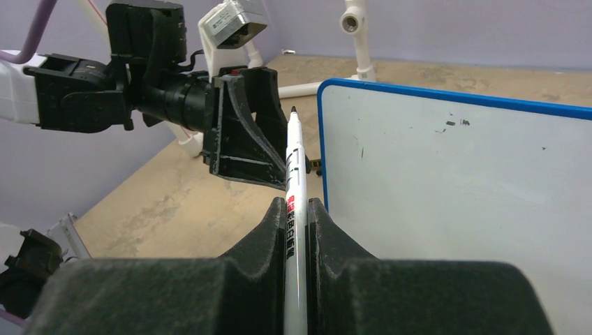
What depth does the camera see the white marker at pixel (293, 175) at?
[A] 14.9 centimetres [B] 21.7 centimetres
[A] 14.9 centimetres

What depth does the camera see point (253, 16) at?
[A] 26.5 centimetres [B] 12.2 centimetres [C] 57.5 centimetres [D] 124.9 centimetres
[A] 26.5 centimetres

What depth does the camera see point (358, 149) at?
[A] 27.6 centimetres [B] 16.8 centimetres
[A] 27.6 centimetres

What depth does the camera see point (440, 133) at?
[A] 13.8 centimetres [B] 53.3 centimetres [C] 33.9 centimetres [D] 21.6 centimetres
[D] 21.6 centimetres

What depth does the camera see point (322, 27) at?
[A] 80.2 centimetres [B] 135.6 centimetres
[A] 80.2 centimetres

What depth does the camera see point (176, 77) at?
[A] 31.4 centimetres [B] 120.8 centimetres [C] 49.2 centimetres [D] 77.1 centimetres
[A] 31.4 centimetres

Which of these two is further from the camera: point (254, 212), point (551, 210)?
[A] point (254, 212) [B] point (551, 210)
[A] point (254, 212)

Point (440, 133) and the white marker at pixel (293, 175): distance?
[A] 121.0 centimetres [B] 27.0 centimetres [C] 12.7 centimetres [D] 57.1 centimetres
[C] 12.7 centimetres

